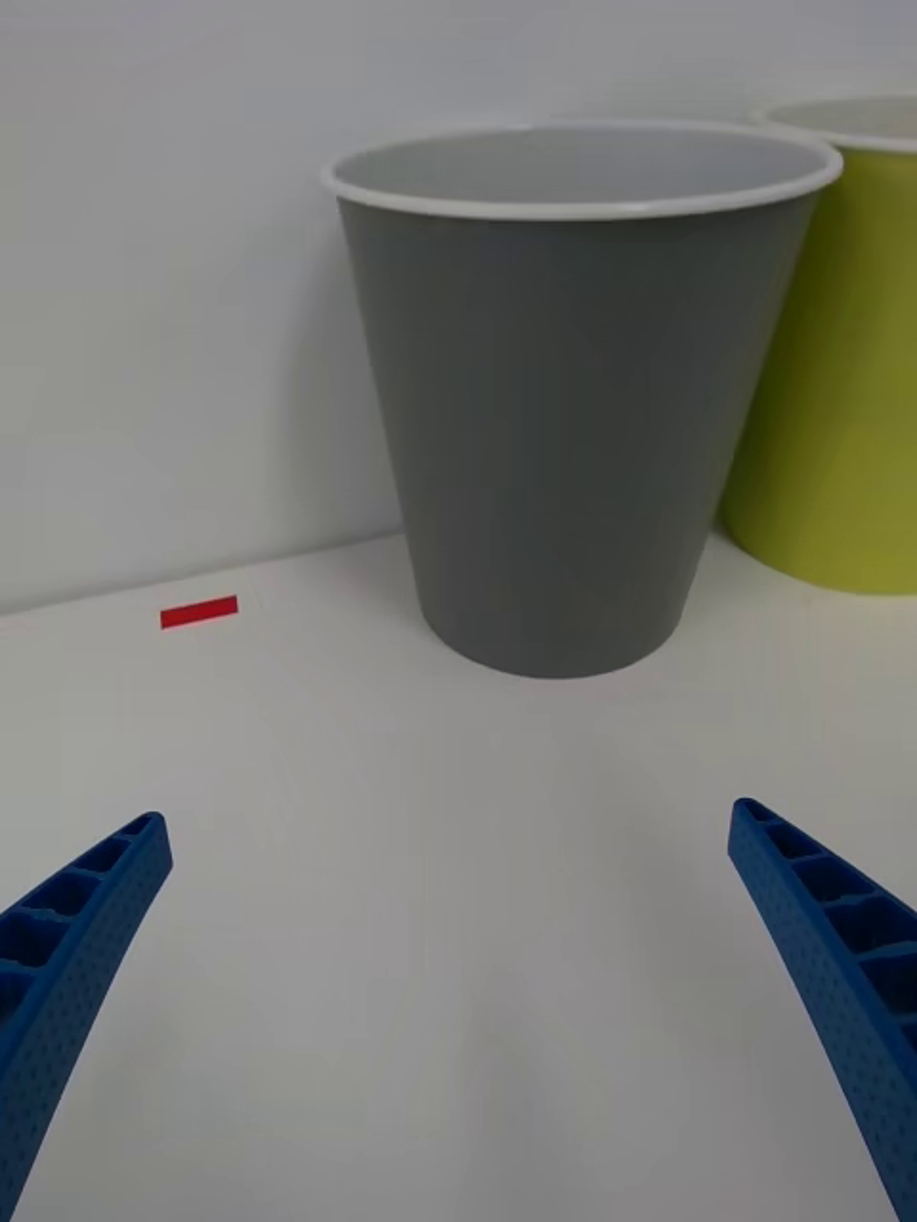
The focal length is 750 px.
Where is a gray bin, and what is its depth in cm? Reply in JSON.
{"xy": [562, 403], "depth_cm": 29.1}
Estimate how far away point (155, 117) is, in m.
0.342
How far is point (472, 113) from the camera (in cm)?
38.0
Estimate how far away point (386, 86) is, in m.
0.363
